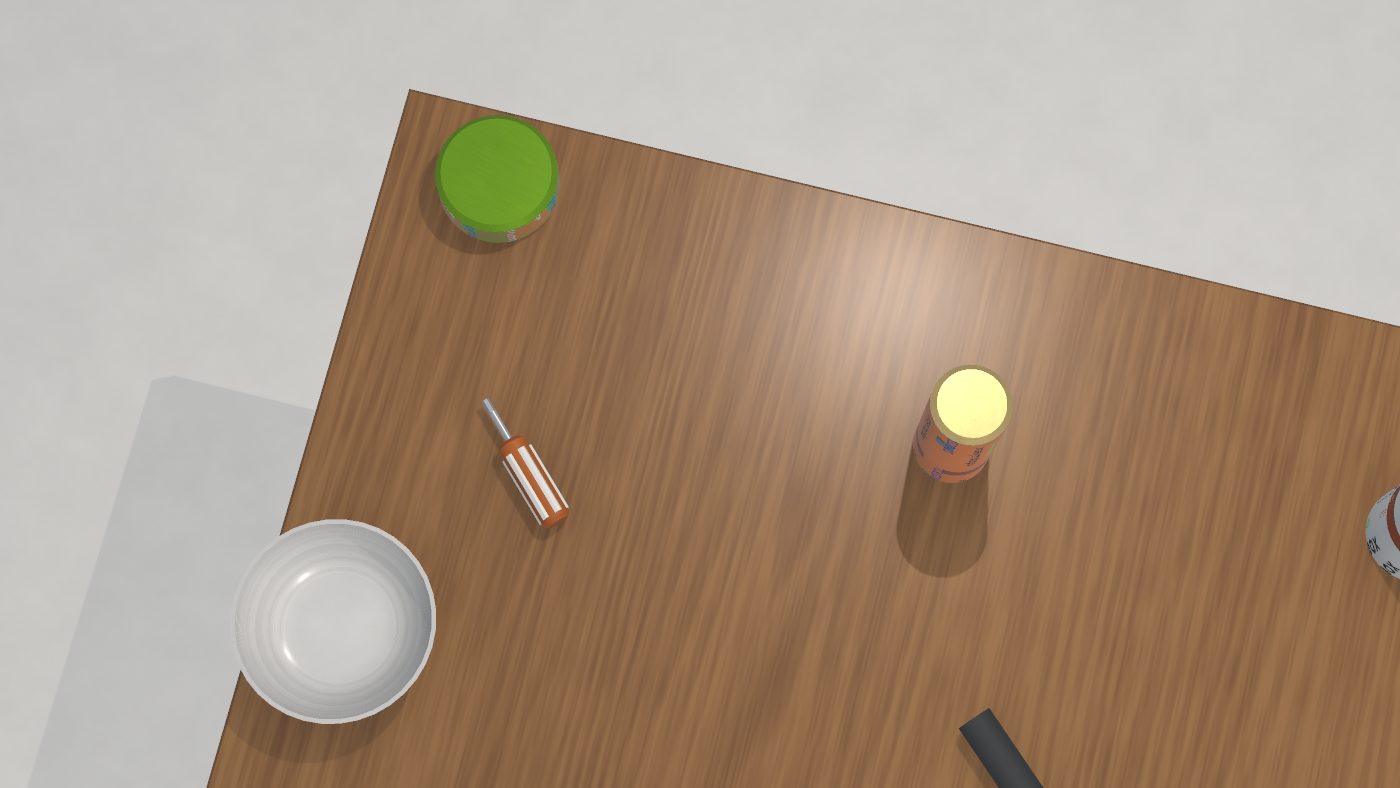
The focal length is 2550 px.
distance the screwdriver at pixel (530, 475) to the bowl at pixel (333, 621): 0.5 feet
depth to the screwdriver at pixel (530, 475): 5.7 feet
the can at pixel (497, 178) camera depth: 5.8 feet
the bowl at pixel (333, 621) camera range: 5.7 feet
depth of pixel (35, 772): 7.7 feet
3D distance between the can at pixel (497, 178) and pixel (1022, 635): 1.6 feet
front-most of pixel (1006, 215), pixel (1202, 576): Pixel (1202, 576)
